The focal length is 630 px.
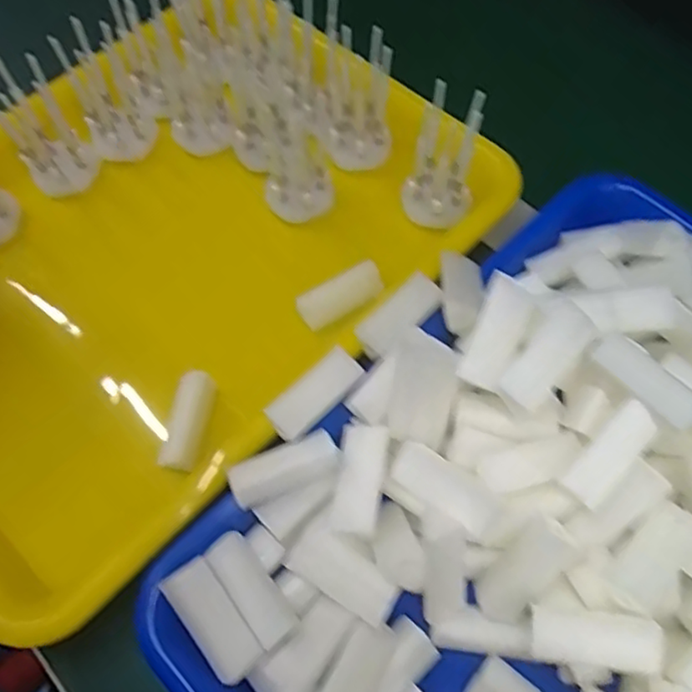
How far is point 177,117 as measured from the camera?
1.209ft

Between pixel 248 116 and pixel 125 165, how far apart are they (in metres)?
0.079

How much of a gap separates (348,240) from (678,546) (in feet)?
0.869

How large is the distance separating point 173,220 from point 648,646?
33.1 centimetres

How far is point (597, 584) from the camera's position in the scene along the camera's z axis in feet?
0.812

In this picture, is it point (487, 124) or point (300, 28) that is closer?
point (300, 28)

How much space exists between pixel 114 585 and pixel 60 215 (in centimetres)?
21.4

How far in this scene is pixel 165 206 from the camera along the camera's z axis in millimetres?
389

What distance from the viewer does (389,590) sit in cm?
25.7

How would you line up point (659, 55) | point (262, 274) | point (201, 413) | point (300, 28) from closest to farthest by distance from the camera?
1. point (201, 413)
2. point (300, 28)
3. point (262, 274)
4. point (659, 55)

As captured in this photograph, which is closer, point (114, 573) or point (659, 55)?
point (114, 573)

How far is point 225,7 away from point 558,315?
0.275 m

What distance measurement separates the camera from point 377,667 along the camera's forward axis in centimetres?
24.7

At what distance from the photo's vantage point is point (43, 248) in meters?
0.365

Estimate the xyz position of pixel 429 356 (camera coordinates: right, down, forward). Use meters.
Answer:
(0.036, 0.004, 0.268)

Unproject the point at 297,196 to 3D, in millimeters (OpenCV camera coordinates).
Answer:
(-27, -83, 353)

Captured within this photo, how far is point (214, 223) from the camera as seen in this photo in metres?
0.403

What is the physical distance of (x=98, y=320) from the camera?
15.49 inches

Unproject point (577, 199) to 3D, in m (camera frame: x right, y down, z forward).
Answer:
(0.124, -0.078, 0.338)

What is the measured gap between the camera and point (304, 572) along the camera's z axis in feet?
0.866

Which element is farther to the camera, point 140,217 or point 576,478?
point 140,217

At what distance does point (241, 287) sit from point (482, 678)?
0.894 ft

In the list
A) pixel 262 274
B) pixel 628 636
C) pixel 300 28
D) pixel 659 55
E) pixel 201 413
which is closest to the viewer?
pixel 628 636
